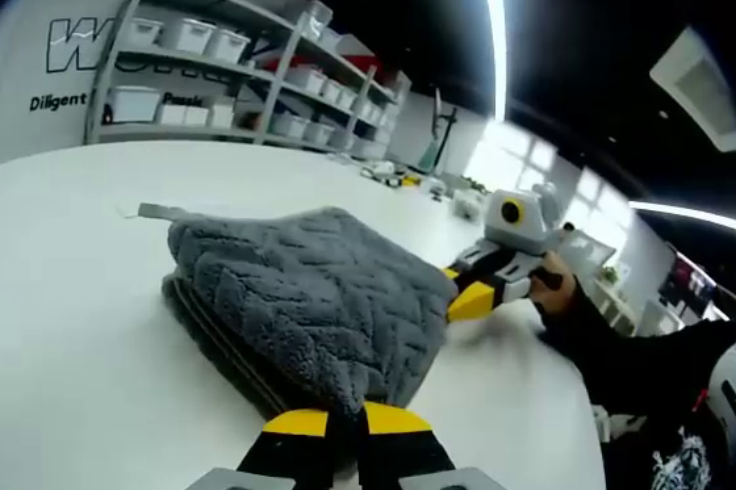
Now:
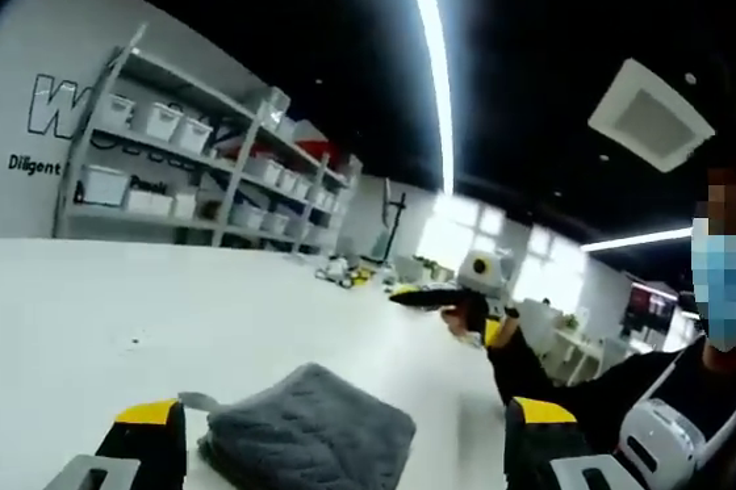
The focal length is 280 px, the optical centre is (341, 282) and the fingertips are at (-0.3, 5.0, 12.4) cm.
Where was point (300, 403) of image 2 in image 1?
[308, 237]
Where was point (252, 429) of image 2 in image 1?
[222, 241]
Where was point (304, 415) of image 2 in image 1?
[309, 246]
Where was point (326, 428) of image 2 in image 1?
[336, 264]
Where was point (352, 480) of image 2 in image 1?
[361, 334]
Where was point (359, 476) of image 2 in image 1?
[373, 334]
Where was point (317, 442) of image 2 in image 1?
[318, 276]
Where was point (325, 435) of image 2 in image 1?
[332, 270]
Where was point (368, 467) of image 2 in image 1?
[389, 325]
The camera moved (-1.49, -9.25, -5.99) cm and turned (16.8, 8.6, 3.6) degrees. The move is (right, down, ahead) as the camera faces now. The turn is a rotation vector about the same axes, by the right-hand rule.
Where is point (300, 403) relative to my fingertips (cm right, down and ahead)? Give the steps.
Match in image 1: (308, 237)
Lens distortion: too large to triangulate
Estimated depth ≈ 25.4 cm
Right of the camera ≈ -4.0 cm
Down from the camera ≈ 11.9 cm
Offset = (right, down, depth) - fingertips = (-4.0, 11.9, 25.4) - (-0.3, 5.0, 12.4) = (-3.7, 6.9, 13.0) cm
Between the fingers? no
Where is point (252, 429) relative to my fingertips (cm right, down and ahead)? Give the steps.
Match in image 1: (222, 241)
Lens distortion: too large to triangulate
Estimated depth ≈ 19.2 cm
Right of the camera ≈ -7.0 cm
Down from the camera ≈ 11.6 cm
Offset = (right, down, depth) - fingertips = (-7.0, 11.6, 19.2) - (-0.3, 5.0, 12.4) = (-6.7, 6.6, 6.8) cm
Between the fingers? no
